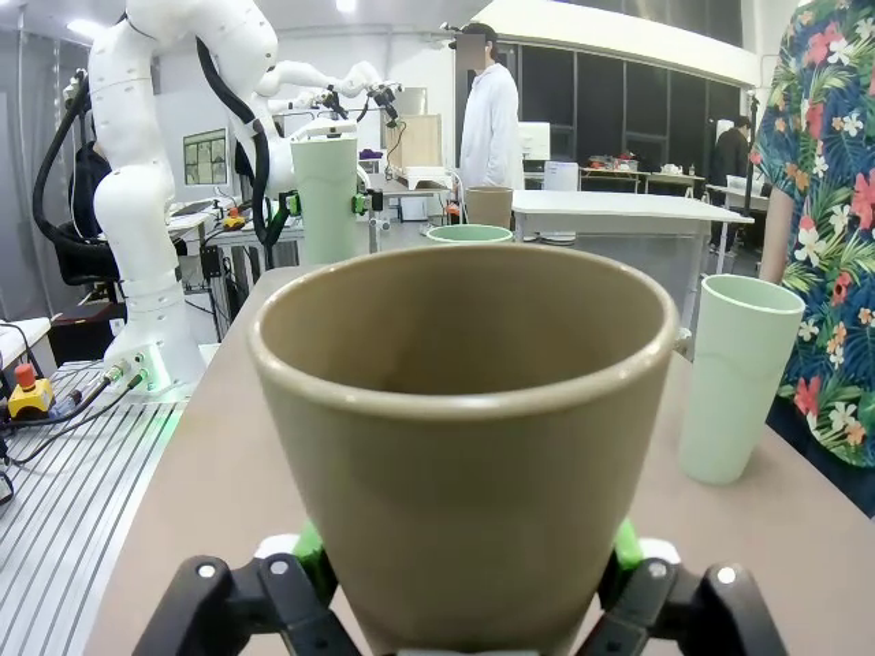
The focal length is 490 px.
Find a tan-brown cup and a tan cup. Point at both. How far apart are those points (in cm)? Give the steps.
Tan-brown cup: at (447, 451), depth ≈ 5.9 cm
Tan cup: at (487, 204), depth ≈ 84.2 cm
Difference across the image ≈ 27.3 cm
Depth difference = 84.2 - 5.9 = 78.3 cm
Distance = sqrt(difference across the image^2 + depth difference^2) = sqrt(27.3^2 + 78.3^2) = 82.9 cm
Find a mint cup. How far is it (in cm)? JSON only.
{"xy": [748, 315], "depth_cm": 28.9}
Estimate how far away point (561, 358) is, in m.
0.12
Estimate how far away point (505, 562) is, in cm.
6.9
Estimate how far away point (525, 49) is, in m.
4.85
